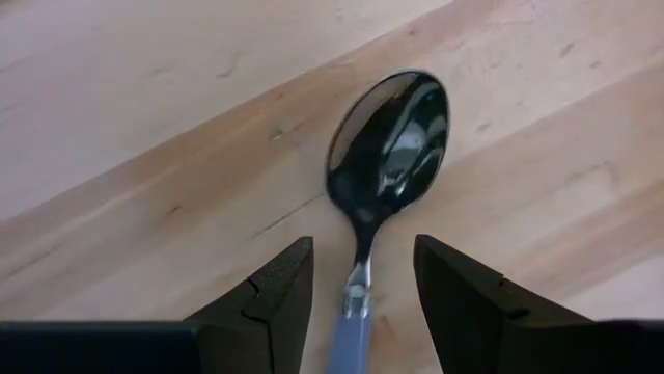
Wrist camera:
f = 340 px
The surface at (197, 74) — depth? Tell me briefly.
About 0.10 metres.

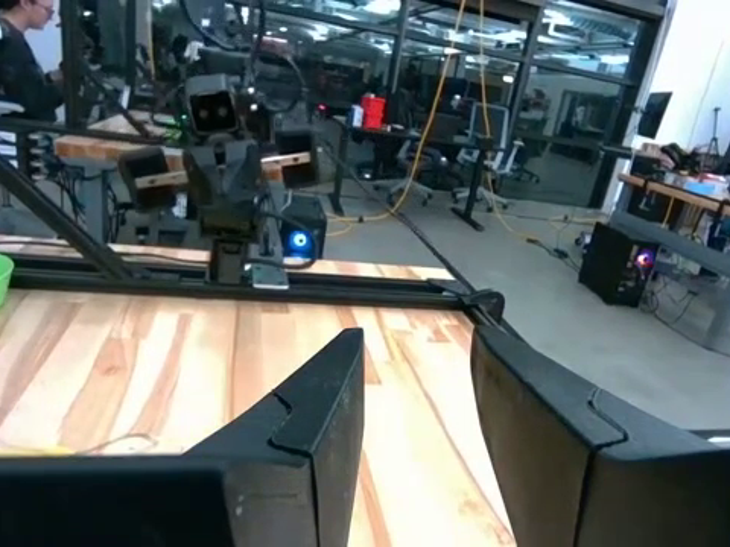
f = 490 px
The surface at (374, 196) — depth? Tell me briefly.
About 4.87 metres.

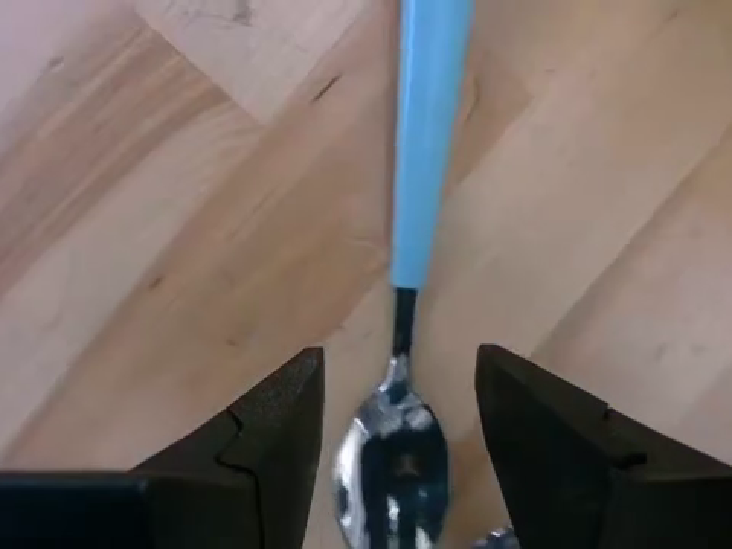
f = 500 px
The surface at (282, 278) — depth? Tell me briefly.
About 0.12 metres.

